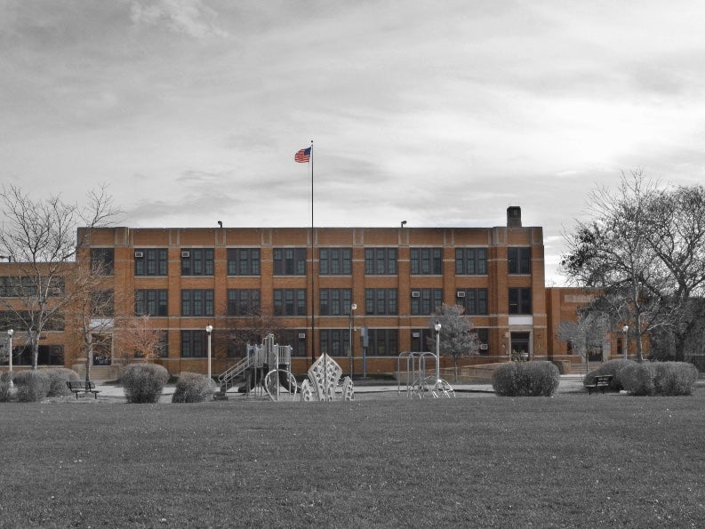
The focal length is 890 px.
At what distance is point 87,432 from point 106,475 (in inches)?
192

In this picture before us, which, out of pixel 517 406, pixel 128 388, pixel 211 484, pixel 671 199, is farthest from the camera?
pixel 671 199

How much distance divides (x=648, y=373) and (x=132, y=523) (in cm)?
2393

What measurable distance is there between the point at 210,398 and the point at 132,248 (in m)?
38.1

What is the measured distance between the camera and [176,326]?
2674 inches

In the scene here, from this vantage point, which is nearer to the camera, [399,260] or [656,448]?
[656,448]

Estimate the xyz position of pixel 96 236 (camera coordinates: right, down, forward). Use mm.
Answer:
(-19934, -2213, 68256)

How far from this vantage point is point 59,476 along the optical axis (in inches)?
528

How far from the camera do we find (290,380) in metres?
38.3

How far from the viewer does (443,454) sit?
15.0m

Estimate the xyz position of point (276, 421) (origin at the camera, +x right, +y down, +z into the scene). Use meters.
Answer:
(-1.70, 3.53, 19.85)

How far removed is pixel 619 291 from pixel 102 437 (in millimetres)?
37188

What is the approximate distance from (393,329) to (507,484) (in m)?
56.6

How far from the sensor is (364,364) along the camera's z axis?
6423cm

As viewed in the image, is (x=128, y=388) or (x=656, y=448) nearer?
(x=656, y=448)

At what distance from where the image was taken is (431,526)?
1079 centimetres

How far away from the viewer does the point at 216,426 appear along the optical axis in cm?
1908

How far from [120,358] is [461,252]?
27763 millimetres

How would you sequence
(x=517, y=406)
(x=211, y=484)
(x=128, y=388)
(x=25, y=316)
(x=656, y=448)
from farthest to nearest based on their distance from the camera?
(x=25, y=316), (x=128, y=388), (x=517, y=406), (x=656, y=448), (x=211, y=484)

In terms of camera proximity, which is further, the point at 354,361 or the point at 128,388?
the point at 354,361

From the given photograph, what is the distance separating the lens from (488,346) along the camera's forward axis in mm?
69780

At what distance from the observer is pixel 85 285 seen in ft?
154

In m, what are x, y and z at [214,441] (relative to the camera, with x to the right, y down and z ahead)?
(-2.60, 3.34, 16.62)
